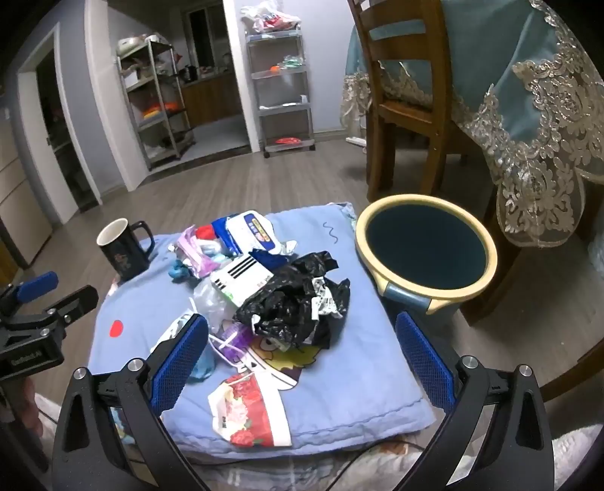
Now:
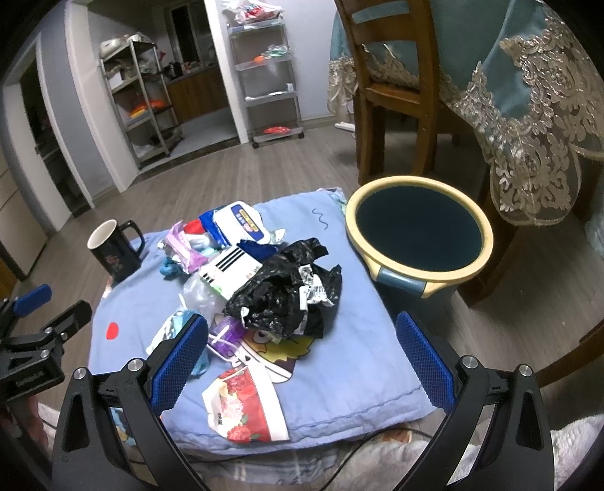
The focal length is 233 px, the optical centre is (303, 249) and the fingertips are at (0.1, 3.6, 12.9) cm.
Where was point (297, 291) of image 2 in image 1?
[309, 301]
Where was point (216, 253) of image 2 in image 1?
[227, 260]
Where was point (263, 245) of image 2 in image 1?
[274, 255]
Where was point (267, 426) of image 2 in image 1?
[270, 431]
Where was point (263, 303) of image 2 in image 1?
[273, 311]
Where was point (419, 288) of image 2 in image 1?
[424, 304]
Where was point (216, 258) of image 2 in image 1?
[229, 265]
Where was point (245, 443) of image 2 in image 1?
[247, 448]
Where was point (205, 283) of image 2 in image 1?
[216, 288]
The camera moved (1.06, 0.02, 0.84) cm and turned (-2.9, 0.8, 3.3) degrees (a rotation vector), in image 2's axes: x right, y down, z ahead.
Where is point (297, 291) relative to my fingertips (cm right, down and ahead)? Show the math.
Match in image 1: (309, 301)
Lens distortion: too large to triangulate
Depth by eye ≈ 21.6 cm
Right of the camera = (x - centre x) · depth / focal length = (297 - 303) · 21.6 / 233 = -0.6 cm
Down from the camera = (y - centre y) · depth / focal length = (291 - 249) · 21.6 / 233 = 3.9 cm
From the fingertips = (right, down, depth) - fingertips = (-0.6, 3.9, 21.6) - (0.1, 3.6, 12.9) = (-0.7, 0.3, 8.7) cm
Would closing now pinch that exact spot? no
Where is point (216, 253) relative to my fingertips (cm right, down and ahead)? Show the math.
Match in image 1: (227, 260)
Lens distortion: small
With the camera's turn undone = (227, 260) rotated by (2.9, -0.8, -3.3) degrees = (224, 253)
Shift in x = 224 - 216 = 8 px, too small to triangulate
Depth by eye ≈ 34.5 cm
Right of the camera ≈ -13.6 cm
Down from the camera ≈ 0.6 cm
From the fingertips = (right, down, depth) - fingertips = (-13.6, 0.6, 34.5) - (0.1, 3.6, 12.9) = (-13.7, -3.0, 21.6) cm
Would closing now pinch that exact spot? no
